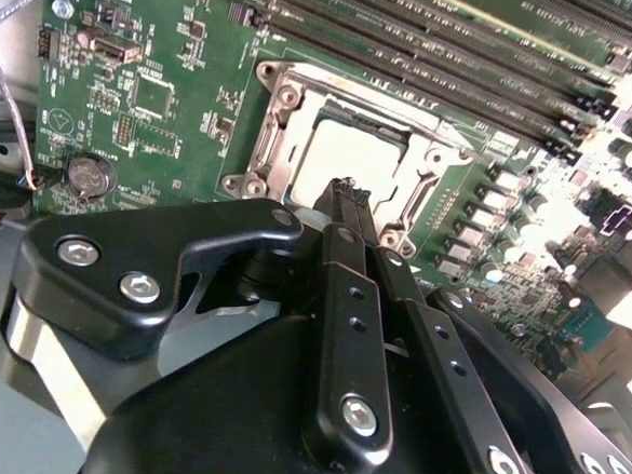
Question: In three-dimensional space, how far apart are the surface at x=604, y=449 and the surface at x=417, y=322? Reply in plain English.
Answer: The 3D distance between the surface at x=604, y=449 and the surface at x=417, y=322 comes to 0.044 meters.

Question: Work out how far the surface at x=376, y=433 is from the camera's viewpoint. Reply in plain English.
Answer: Relative to the camera, the surface at x=376, y=433 sits at a depth of 0.064 meters.

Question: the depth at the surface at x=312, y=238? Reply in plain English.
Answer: The z-distance from the camera to the surface at x=312, y=238 is 0.123 meters.

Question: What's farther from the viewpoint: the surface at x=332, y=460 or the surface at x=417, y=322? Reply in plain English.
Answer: Of the two, the surface at x=332, y=460 and the surface at x=417, y=322, the farther is the surface at x=417, y=322.

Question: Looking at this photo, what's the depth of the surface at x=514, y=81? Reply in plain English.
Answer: Judging by eye, the surface at x=514, y=81 is 0.173 meters from the camera.

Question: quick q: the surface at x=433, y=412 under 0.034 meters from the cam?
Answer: no

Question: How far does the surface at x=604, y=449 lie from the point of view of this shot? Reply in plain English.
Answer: Along the camera's viewing axis, the surface at x=604, y=449 is 0.086 meters out.

